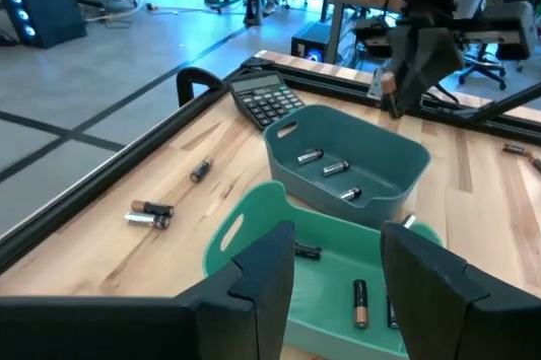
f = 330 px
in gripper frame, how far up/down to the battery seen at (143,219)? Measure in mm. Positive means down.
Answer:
121
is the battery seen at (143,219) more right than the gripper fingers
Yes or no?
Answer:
no
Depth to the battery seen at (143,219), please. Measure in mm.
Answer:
388
